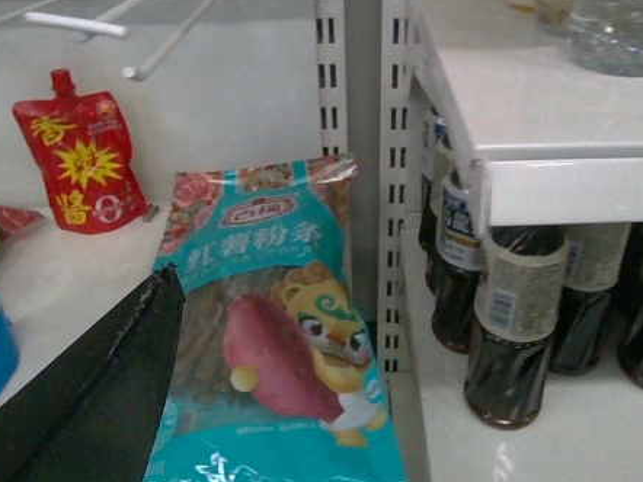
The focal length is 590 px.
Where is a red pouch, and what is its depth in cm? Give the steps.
Position in the image: (83, 163)
Endpoints: (52, 73), (113, 229)
Apparent size = √((113 − 52)² + (229 − 73)²) = 168 px
Real size ≈ 17.3 cm
Depth = focal length × real size ÷ apparent size = 590 × 17.3 ÷ 168 = 60.8 cm
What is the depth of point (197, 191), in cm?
63.6
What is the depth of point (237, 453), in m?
0.354
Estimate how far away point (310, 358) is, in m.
0.412
